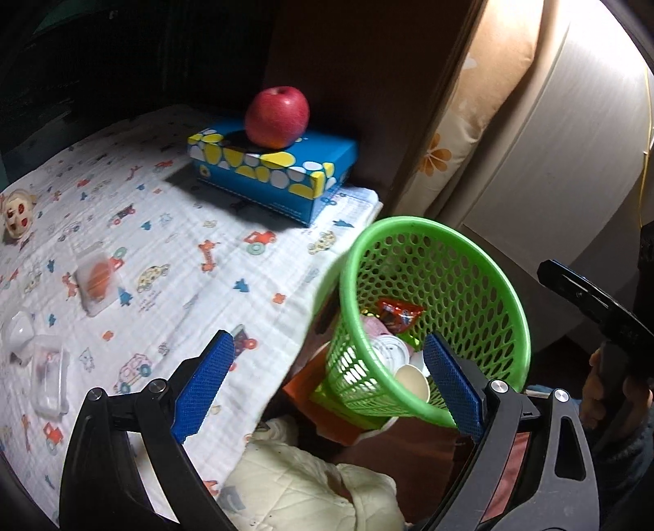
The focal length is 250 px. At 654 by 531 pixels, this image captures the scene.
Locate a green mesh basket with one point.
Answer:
(442, 286)

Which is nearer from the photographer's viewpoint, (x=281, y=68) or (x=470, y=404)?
(x=470, y=404)

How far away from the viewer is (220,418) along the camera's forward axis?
6.82 inches

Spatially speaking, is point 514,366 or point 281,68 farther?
point 281,68

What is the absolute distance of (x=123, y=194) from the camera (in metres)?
0.310

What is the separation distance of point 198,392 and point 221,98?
2.515 ft

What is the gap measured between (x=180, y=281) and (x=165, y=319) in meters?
0.049

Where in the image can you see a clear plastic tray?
[49, 376]

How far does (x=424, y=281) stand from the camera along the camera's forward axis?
0.393 meters

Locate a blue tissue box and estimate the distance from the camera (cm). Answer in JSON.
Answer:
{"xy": [278, 176], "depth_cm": 28.6}

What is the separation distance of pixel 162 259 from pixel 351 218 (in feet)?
0.867

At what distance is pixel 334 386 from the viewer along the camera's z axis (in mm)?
354

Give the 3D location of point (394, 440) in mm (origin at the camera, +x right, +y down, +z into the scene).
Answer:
(222, 600, 680)

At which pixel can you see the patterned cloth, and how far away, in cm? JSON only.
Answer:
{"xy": [184, 229], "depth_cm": 29.7}

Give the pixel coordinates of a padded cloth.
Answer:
[303, 482]

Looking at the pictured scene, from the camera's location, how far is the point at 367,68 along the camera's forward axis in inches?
11.38

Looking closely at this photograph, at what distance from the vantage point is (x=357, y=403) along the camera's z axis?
0.987ft

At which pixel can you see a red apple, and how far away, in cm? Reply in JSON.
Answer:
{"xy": [277, 119], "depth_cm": 25.8}

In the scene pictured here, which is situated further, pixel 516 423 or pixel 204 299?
pixel 204 299

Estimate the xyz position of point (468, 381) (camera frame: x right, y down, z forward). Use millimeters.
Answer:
(49, 41, 72)

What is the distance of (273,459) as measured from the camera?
0.257m

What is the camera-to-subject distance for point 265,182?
30.0 centimetres

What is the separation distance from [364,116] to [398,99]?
2.46 inches
